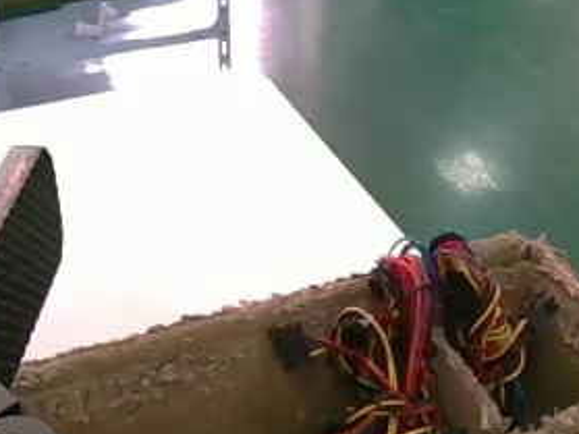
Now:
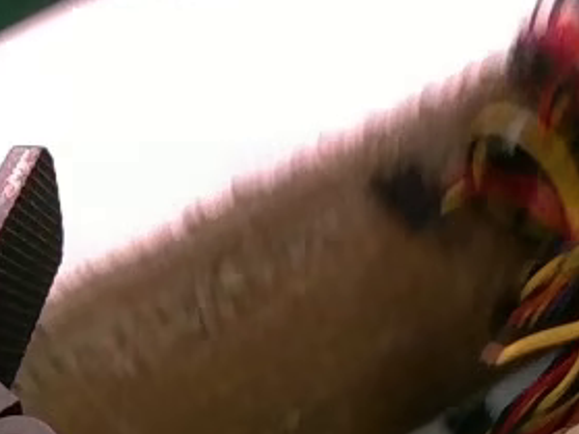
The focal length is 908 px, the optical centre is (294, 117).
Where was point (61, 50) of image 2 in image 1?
out of view
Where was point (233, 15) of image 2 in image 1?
[123, 162]
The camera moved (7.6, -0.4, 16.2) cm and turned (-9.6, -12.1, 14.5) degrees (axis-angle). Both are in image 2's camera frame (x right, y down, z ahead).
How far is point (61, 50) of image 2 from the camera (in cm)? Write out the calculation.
Match in image 1: out of view, so can't triangulate
Depth by eye: about 86.5 cm
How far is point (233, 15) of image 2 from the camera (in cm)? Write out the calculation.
Match in image 1: (123, 162)
Lens distortion: small
Corrected for the turn = (123, 162) rotated by (9.6, 12.1, -14.5) degrees = (312, 28)
Disparity in x = 312 - 233 = 79 px
Pixels from centre = 312 - 294 = 18 px
Depth = (focal length * move right - pixels from centre * move ahead) / disparity = (908 * 7.6 - 18 * 16.2) / 79 = (6900.8 - 291.6) / 79 = 6609.2 / 79 = 83.7 cm
